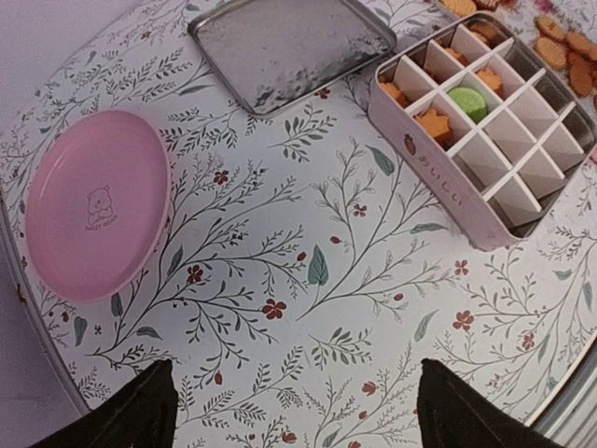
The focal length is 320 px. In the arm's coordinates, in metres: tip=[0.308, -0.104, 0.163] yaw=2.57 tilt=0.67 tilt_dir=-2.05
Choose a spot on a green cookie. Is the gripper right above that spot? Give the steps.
Green cookie: pixel (465, 97)
Where the gripper would land: (311, 326)
Error right in the picture ≈ 0.141 m
Error up in the picture ≈ 0.188 m
Picture right, in the arm's axes = (cos(yaw), sin(yaw)) = (cos(2.57), sin(2.57)) = (-0.841, 0.541)
Picture up, in the arm's axes = (-sin(yaw), cos(yaw)) = (-0.541, -0.841)
Move = error right × picture right + error up × picture up = 0.141 × (-0.841, 0.541) + 0.188 × (-0.541, -0.841) = (-0.220, -0.082) m
New position = tip + move = (0.308, -0.104) + (-0.220, -0.082) = (0.088, -0.186) m
Length of the move = √((-0.220)² + (-0.082)²) = 0.235 m
Lined up (within 0.02 m)? 0.235 ≥ 0.02, so no
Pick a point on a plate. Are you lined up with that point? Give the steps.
Plate: pixel (98, 200)
Where the gripper would land: (311, 326)
Error right in the picture ≈ -0.217 m
Error up in the picture ≈ 0.112 m
Picture right, in the arm's axes = (cos(yaw), sin(yaw)) = (cos(2.57), sin(2.57)) = (-0.841, 0.541)
Picture up, in the arm's axes = (-sin(yaw), cos(yaw)) = (-0.541, -0.841)
Move = error right × picture right + error up × picture up = -0.217 × (-0.841, 0.541) + 0.112 × (-0.541, -0.841) = (0.122, -0.212) m
New position = tip + move = (0.308, -0.104) + (0.122, -0.212) = (0.430, -0.316) m
Length of the move = √(0.122² + (-0.212)²) = 0.245 m
Lined up (within 0.02 m)? 0.245 ≥ 0.02, so no
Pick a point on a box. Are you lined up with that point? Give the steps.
Box: pixel (502, 170)
Where the gripper would land: (311, 326)
Error right in the picture ≈ 0.159 m
Error up in the picture ≈ 0.117 m
Picture right, in the arm's axes = (cos(yaw), sin(yaw)) = (cos(2.57), sin(2.57)) = (-0.841, 0.541)
Picture up, in the arm's axes = (-sin(yaw), cos(yaw)) = (-0.541, -0.841)
Move = error right × picture right + error up × picture up = 0.159 × (-0.841, 0.541) + 0.117 × (-0.541, -0.841) = (-0.197, -0.012) m
New position = tip + move = (0.308, -0.104) + (-0.197, -0.012) = (0.111, -0.116) m
Length of the move = √((-0.197)² + (-0.012)²) = 0.197 m
Lined up (within 0.02 m)? 0.197 ≥ 0.02, so no
